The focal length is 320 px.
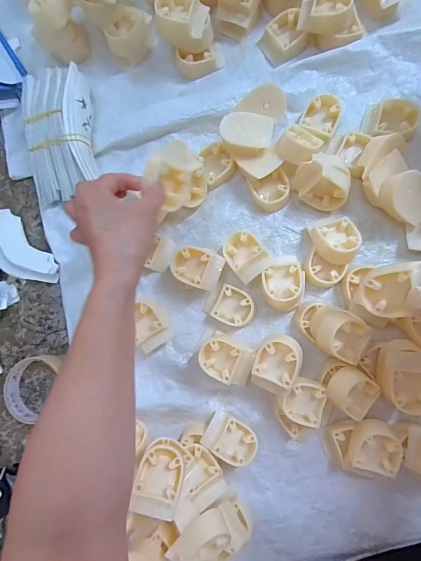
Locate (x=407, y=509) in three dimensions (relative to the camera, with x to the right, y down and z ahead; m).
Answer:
(0.230, 0.267, 0.369)

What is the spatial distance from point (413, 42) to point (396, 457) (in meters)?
0.494

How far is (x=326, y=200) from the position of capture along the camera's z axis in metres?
0.388

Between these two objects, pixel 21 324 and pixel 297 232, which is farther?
pixel 21 324

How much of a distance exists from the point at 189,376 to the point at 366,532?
0.273m

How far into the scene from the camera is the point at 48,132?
410mm

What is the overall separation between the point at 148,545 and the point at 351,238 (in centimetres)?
39.9

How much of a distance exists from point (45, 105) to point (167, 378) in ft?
1.289

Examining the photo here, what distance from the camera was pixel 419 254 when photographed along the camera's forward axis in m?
0.383

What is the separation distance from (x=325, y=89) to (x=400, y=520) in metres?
0.539

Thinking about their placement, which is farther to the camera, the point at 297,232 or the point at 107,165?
the point at 107,165

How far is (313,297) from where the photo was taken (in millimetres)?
400

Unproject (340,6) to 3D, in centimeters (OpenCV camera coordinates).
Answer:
(15.6, -32.8, 37.8)

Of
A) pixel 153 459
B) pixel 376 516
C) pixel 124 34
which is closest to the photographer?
pixel 153 459

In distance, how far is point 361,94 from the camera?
0.410 m

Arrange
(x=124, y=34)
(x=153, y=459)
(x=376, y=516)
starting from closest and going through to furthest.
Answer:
(x=153, y=459) < (x=376, y=516) < (x=124, y=34)

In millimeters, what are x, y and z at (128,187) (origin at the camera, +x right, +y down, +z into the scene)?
(-83, -94, 318)

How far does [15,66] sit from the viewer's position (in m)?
0.464

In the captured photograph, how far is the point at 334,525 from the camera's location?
37.0 cm

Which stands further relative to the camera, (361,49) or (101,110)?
(101,110)

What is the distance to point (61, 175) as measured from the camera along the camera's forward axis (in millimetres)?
417

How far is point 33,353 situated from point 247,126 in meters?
0.415

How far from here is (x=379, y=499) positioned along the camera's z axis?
0.370 m
